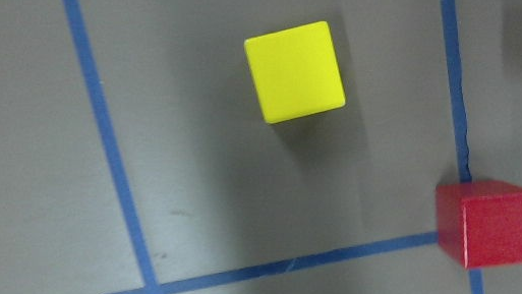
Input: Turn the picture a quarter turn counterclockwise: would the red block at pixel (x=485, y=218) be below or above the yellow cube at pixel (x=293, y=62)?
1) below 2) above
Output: 2
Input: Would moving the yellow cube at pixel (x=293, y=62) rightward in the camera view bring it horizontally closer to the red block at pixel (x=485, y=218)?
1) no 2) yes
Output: 2
